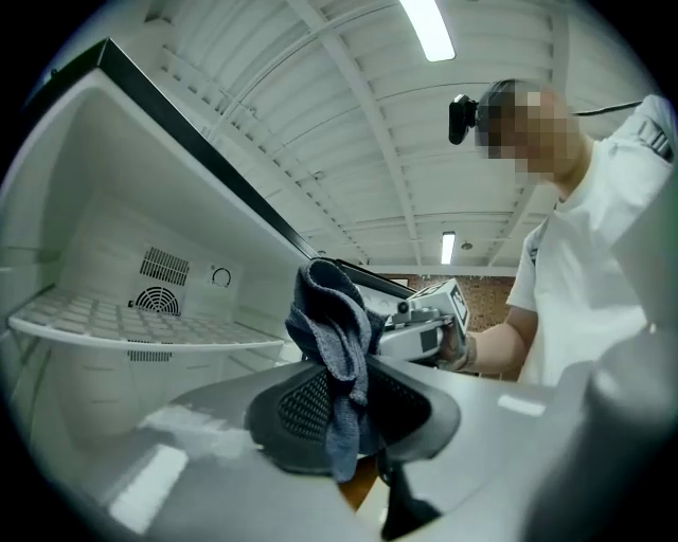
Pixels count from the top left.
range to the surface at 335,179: 208.7cm.
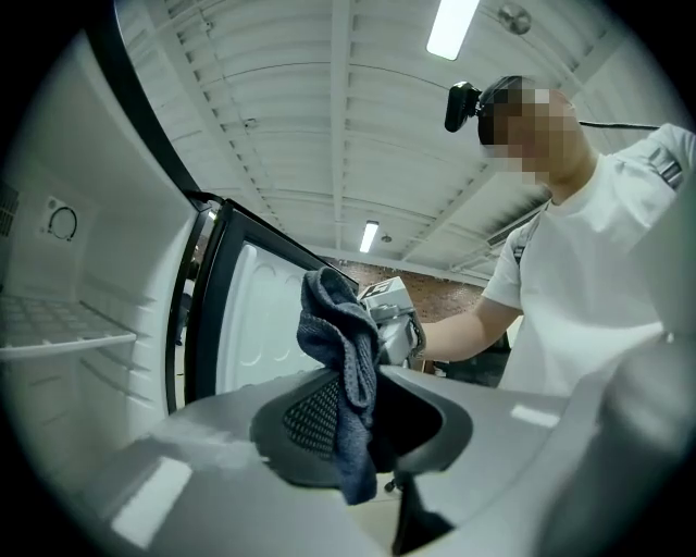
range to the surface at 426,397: 6.4cm.
